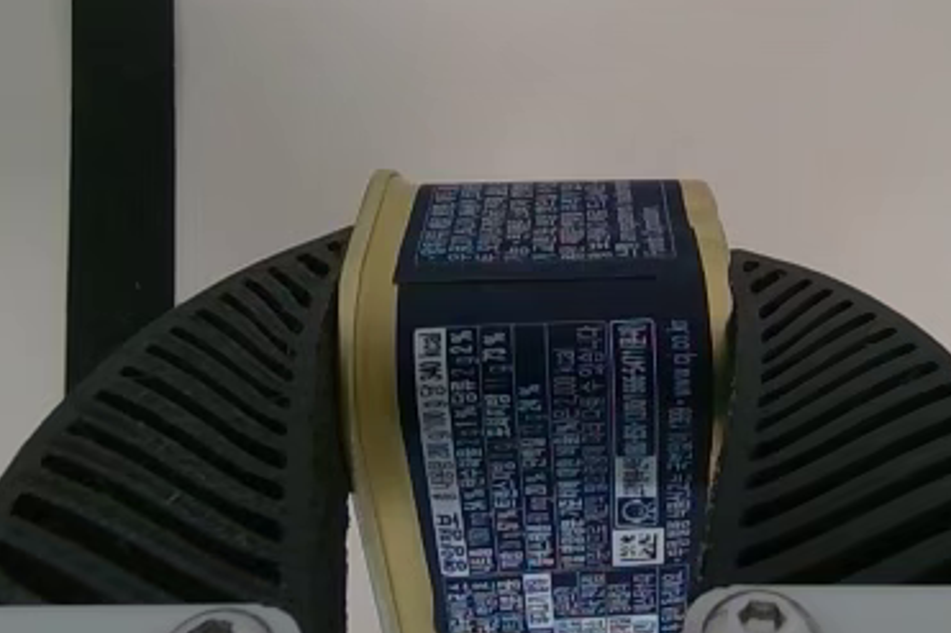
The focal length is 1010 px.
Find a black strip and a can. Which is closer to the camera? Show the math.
Black strip: at (121, 137), depth ≈ 24.9 cm
Can: at (531, 324), depth ≈ 11.1 cm
Depths: 11.1 < 24.9
Closer to the camera: can
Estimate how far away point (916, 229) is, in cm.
30.7
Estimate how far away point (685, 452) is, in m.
0.116
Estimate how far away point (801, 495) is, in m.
0.085
